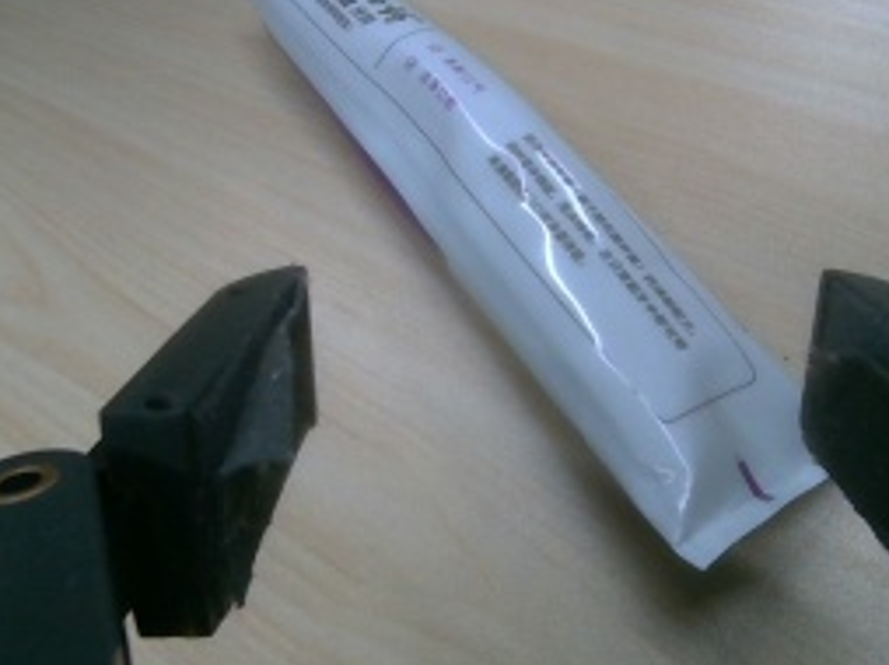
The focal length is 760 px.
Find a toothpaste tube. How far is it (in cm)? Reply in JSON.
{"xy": [677, 397], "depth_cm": 11.8}
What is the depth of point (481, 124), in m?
0.147
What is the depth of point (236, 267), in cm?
17.9
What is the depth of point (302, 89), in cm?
21.2
